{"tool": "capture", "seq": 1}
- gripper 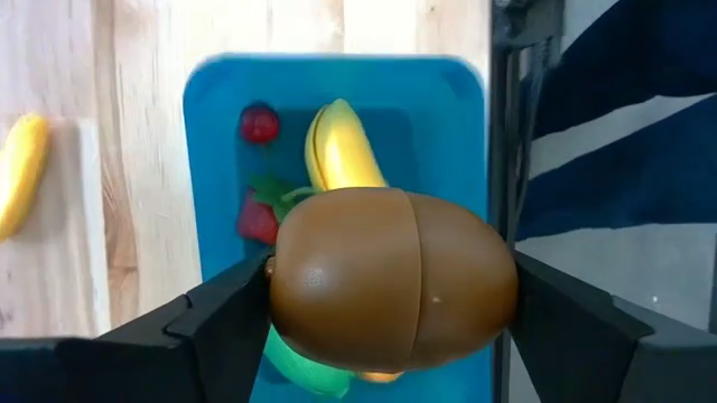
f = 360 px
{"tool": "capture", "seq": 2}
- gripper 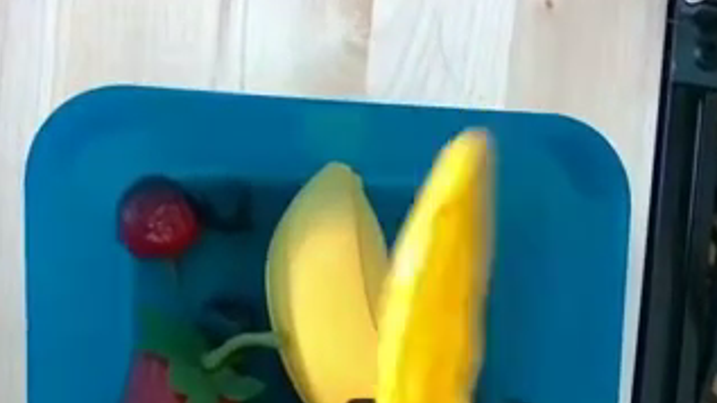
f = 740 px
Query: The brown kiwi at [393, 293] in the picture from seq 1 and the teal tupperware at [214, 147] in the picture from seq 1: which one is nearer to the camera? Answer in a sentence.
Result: Of the brown kiwi at [393, 293] in the picture from seq 1 and the teal tupperware at [214, 147] in the picture from seq 1, the camera is closer to the brown kiwi.
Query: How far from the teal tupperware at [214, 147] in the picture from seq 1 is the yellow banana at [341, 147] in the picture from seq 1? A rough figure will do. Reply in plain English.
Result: Straight-line distance, the yellow banana at [341, 147] in the picture from seq 1 to the teal tupperware at [214, 147] in the picture from seq 1: 61 mm.
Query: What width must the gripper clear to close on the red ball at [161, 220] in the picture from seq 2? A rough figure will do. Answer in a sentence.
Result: The red ball at [161, 220] in the picture from seq 2 measures 21 mm across.
